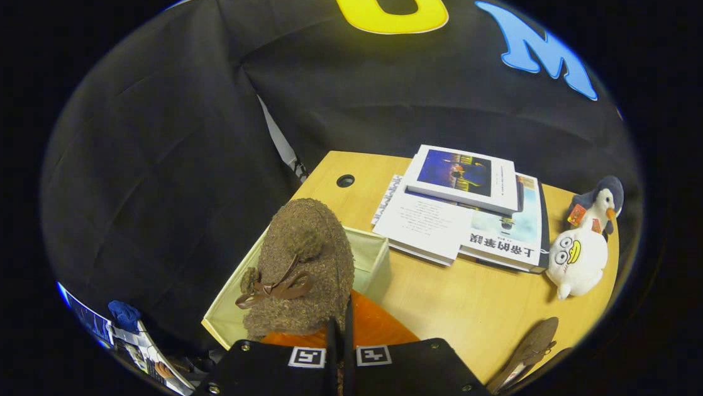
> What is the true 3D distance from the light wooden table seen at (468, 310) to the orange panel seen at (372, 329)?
Approx. 32.6cm
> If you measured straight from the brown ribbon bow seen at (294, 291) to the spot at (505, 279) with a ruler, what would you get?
Approx. 41.1cm
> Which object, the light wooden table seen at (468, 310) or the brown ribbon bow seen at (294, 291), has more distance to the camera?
The light wooden table
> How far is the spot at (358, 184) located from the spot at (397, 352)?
Approx. 56.3cm
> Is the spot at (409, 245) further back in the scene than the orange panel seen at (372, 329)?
Yes
